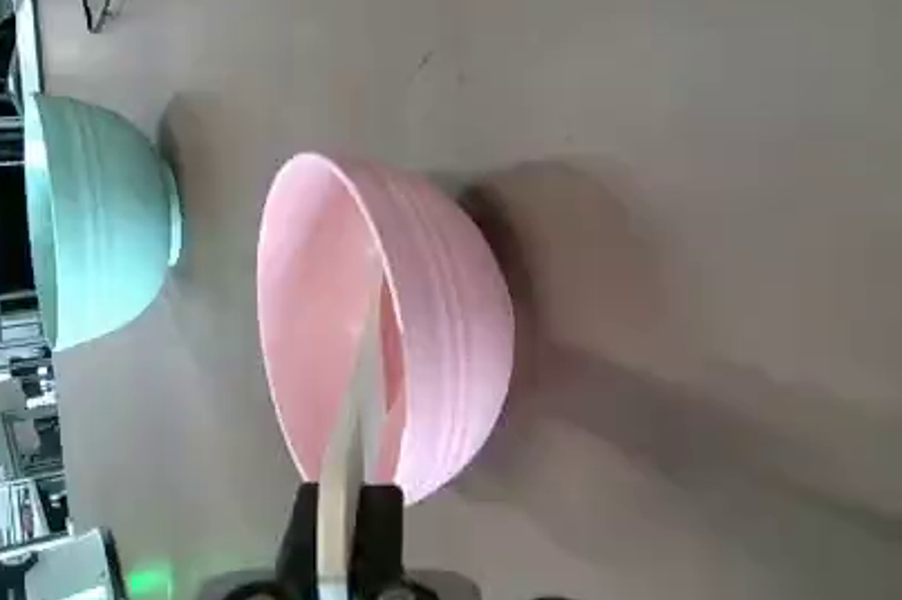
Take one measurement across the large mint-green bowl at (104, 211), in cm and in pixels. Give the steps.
True size ≈ 16.3 cm
Opposite edges: (98, 109), (111, 330)
Size in pixels = √((111 − 98)² + (330 − 109)²) = 221 px
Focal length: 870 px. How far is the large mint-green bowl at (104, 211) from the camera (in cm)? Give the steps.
Distance from the camera = focal length × true size ÷ size in pixels = 870 × 16.3 ÷ 221 = 64.2 cm
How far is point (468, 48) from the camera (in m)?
0.291
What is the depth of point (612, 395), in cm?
24.2
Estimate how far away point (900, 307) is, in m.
0.165
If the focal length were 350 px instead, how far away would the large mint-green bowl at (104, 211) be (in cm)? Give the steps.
Distance from the camera = focal length × true size ÷ size in pixels = 350 × 16.3 ÷ 221 = 25.8 cm
